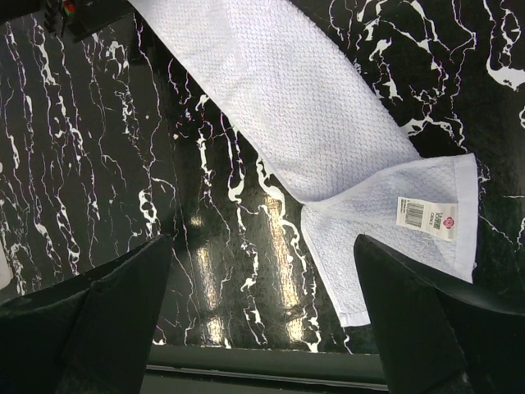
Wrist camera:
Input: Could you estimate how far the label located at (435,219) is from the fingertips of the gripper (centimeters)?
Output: Something like 16.8cm.
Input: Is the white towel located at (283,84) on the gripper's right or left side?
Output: From what I can see, right.
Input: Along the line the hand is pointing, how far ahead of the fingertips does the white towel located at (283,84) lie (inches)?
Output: Approximately 8.3in.
